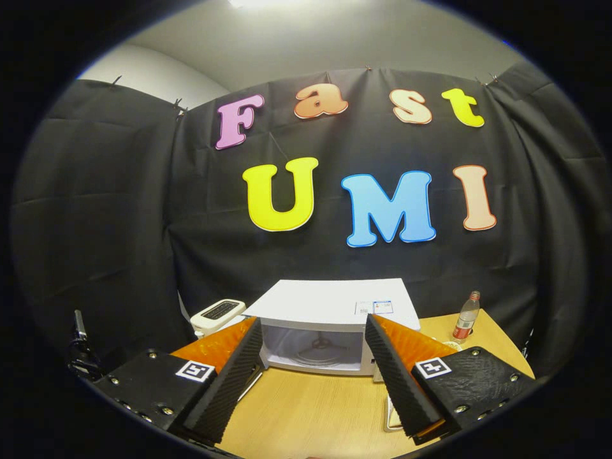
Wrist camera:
Q1. Find the distance between the spot at 351,255 and the spot at 289,337. Measure in inches.
A1. about 16.3 inches

Q2. between the spot at 289,337 and the spot at 406,189 which is further from camera
A2. the spot at 406,189

Q3. Which is the far one, the spot at 368,306 or the spot at 312,265?
A3. the spot at 312,265

